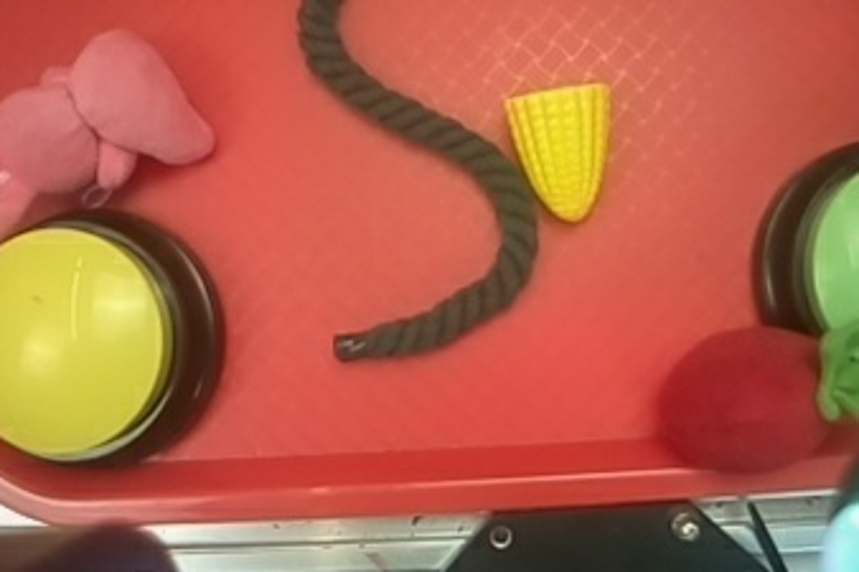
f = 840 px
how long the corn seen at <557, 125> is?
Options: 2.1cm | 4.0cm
4.0cm
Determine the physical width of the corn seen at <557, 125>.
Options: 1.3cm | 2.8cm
2.8cm
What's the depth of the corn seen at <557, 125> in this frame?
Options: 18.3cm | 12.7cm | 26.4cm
26.4cm
